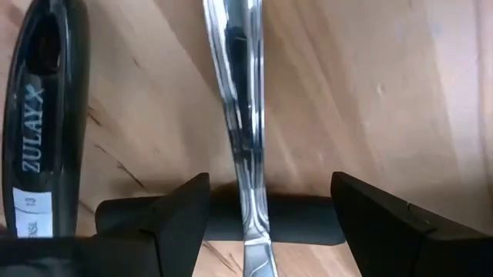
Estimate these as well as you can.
**In a mirror-image copy of this picture, where would the silver metal handle at [239, 100] be relative to the black labelled handle at [41, 100]: right or left?**
Left

**A person faces the camera. To push the silver metal handle at [239, 100] toward the black labelled handle at [41, 100], which way should they slide it, their right or left?**
Right

